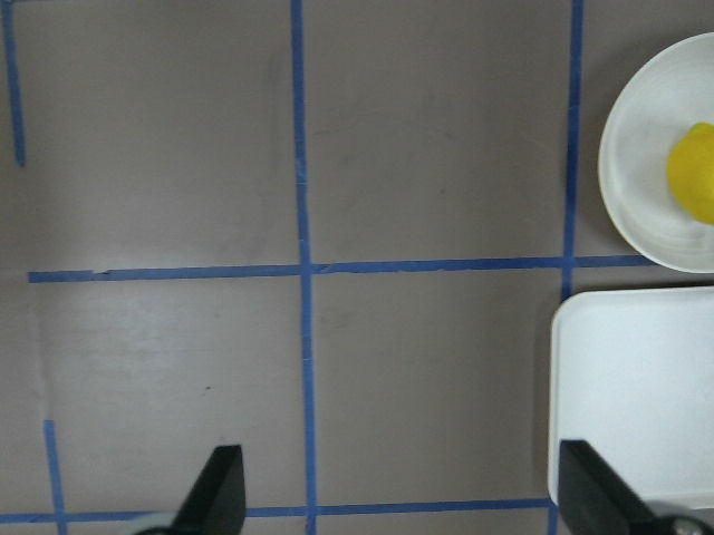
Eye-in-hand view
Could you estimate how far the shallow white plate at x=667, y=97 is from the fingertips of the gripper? 0.433 m.
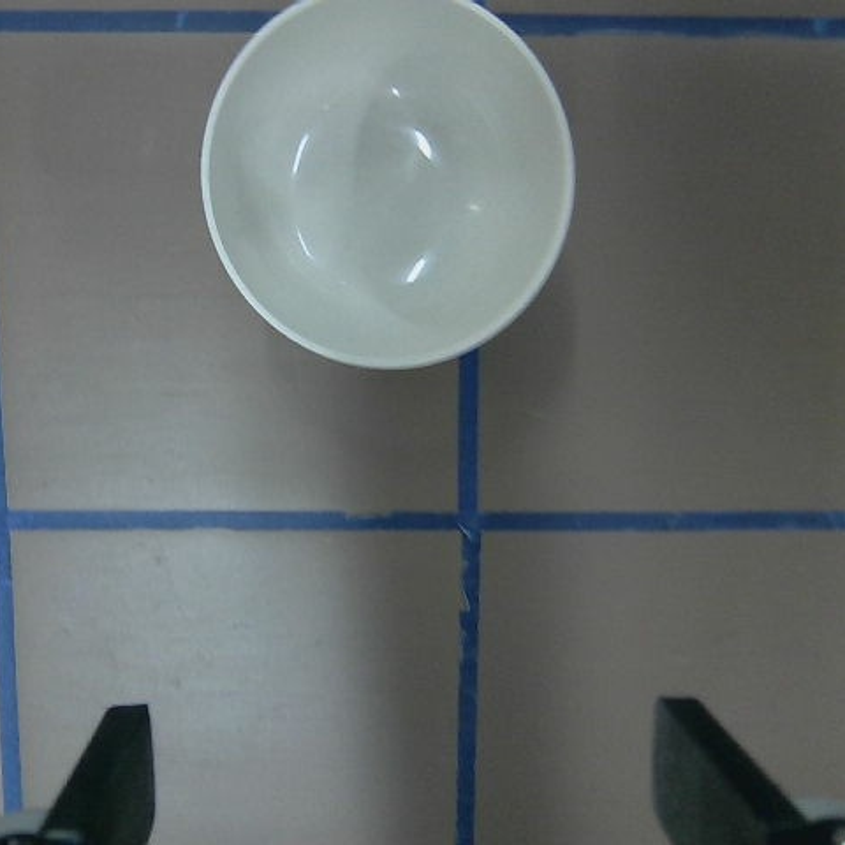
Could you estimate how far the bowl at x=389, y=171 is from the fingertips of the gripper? 0.298 m.
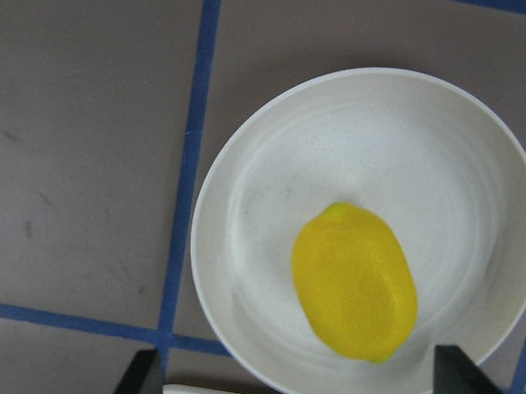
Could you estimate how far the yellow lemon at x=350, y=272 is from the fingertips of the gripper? 0.071 m.
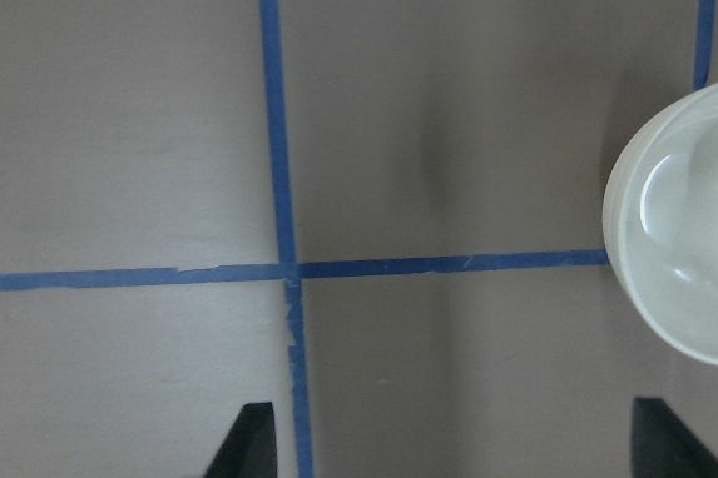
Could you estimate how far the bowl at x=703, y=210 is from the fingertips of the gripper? 0.260 m.
